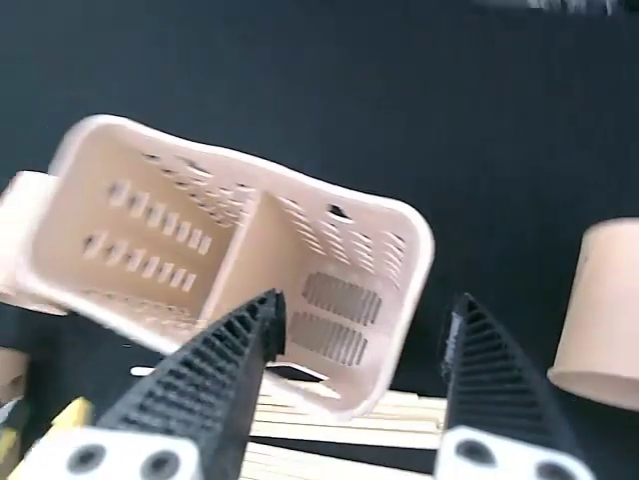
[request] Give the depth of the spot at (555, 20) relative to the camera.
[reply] ~32.3 cm
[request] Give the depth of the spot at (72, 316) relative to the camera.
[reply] ~34.5 cm
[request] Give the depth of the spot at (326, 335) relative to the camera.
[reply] ~30.0 cm
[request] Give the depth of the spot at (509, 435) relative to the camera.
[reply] ~7.9 cm
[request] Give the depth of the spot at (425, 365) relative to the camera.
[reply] ~28.7 cm
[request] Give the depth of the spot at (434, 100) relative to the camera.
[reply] ~32.7 cm
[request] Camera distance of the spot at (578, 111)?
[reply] ~30.5 cm
